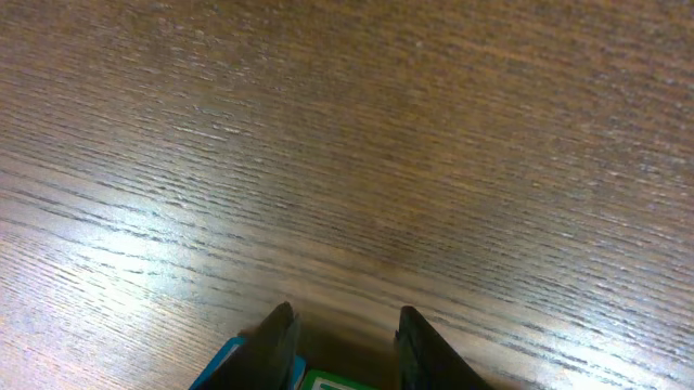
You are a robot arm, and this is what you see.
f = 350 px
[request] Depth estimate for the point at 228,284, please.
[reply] Roughly 12.7 cm.
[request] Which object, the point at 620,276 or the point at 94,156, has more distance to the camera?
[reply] The point at 94,156.
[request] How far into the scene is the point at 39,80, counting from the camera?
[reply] Roughly 12.4 cm.
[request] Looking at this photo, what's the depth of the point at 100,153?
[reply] Roughly 12.6 cm.
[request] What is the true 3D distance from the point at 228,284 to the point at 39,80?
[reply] Roughly 9.9 cm.
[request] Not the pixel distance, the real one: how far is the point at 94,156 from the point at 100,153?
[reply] Roughly 0.3 cm.
